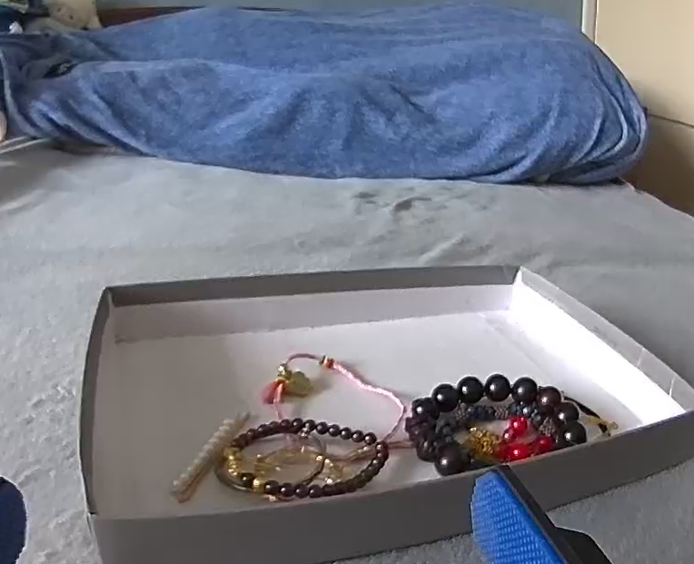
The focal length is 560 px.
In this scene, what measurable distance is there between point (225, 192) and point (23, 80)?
0.535 meters

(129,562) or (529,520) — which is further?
(129,562)

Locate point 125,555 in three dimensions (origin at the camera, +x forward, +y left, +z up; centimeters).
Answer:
(15.0, 6.7, -8.6)

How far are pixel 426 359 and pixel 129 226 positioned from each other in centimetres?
34.7

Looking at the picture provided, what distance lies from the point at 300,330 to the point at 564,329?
178mm

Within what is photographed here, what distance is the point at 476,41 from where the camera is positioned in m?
1.115

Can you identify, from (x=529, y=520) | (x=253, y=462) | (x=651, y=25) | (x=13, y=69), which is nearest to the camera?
(x=529, y=520)

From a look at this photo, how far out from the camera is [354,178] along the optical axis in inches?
37.50

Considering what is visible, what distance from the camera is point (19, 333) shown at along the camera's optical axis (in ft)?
1.012

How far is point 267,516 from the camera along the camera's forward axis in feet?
0.524

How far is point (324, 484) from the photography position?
212 mm

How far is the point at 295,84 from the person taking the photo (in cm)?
98.2

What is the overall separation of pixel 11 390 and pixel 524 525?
263 mm

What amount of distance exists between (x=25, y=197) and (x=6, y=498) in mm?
624

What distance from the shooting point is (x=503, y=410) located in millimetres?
277

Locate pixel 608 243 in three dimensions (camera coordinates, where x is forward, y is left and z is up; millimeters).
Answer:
(675, -343, 54)

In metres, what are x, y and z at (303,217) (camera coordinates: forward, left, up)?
(0.606, 0.046, 0.070)

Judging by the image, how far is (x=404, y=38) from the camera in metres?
1.163

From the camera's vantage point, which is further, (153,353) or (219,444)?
(153,353)

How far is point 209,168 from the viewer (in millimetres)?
872

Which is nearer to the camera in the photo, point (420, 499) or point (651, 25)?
point (420, 499)

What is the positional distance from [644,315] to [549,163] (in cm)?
61.7

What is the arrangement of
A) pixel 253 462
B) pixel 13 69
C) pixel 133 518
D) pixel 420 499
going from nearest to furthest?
pixel 133 518 → pixel 420 499 → pixel 253 462 → pixel 13 69
